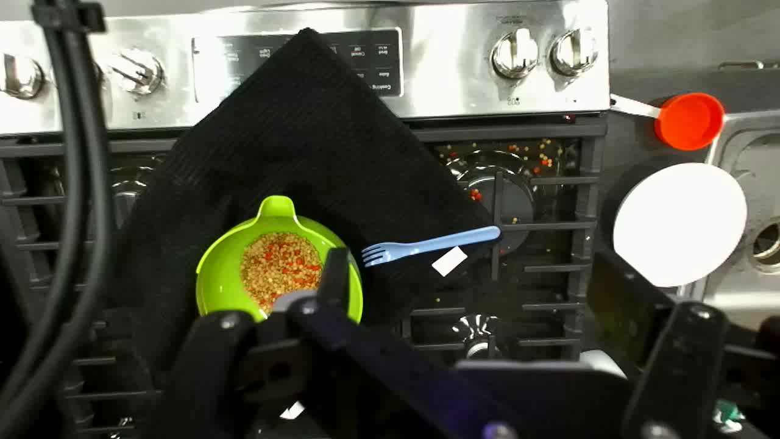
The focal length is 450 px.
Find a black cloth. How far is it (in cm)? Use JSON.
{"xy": [311, 153], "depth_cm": 51.9}
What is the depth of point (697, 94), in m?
0.619
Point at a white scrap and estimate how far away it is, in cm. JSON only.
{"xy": [449, 261], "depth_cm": 56.2}
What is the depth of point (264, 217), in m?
0.477
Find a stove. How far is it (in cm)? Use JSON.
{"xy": [448, 73], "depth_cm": 54.1}
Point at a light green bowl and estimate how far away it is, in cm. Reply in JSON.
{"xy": [223, 277], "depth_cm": 52.1}
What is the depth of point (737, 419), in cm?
77.6
